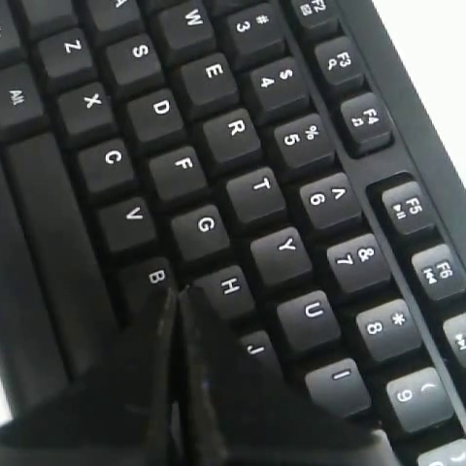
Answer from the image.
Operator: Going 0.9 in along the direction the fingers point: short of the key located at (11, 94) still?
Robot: yes
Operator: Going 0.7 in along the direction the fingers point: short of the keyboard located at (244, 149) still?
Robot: yes
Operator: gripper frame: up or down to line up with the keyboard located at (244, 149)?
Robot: up
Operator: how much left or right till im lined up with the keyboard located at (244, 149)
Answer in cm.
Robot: right 2.1 cm
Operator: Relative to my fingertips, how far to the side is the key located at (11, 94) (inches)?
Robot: left 2.0 in
